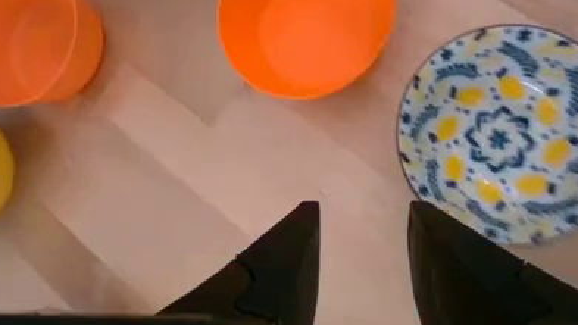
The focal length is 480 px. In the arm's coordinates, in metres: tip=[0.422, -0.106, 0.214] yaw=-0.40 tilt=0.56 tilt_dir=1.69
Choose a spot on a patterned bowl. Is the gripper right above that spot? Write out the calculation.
Patterned bowl: pixel (514, 134)
Where the gripper would land: (438, 209)
Offset right in the picture ~ 0.049 m
Offset up in the picture ~ 0.048 m
Picture right, in the arm's axes = (cos(yaw), sin(yaw)) = (cos(-0.40), sin(-0.40)) = (0.921, -0.389)
Picture up, in the arm's axes = (-sin(yaw), cos(yaw)) = (0.389, 0.921)
Move = offset right * picture right + offset up * picture up = 0.049 * (0.921, -0.389) + 0.048 * (0.389, 0.921) = (0.064, 0.025) m
Goal = tip + move = (0.422, -0.106) + (0.064, 0.025) = (0.486, -0.081) m
Distance to move = sqrt(0.064**2 + 0.025**2) = 0.069 m
Lined up (within 0.02 m)? 0.069 >= 0.02, so no
